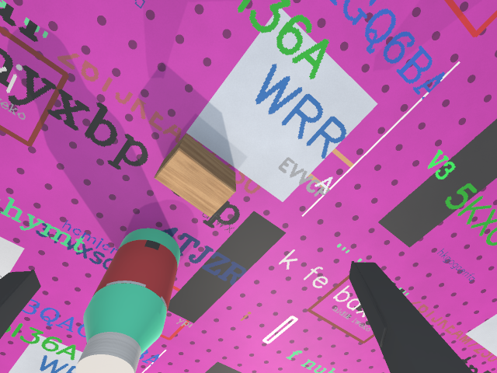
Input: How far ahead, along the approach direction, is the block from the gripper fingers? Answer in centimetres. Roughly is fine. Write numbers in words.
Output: Nine centimetres.
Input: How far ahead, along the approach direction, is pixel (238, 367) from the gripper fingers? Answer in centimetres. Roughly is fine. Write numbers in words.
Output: Twelve centimetres.
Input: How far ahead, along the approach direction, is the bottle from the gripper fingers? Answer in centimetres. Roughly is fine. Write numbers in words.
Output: Five centimetres.
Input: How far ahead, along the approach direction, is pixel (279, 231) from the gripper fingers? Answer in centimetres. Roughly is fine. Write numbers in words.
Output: Twelve centimetres.
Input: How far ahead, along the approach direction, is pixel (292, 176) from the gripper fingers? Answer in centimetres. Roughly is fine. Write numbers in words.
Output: Twelve centimetres.
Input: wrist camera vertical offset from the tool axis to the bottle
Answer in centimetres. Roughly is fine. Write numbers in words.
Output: Down: six centimetres.
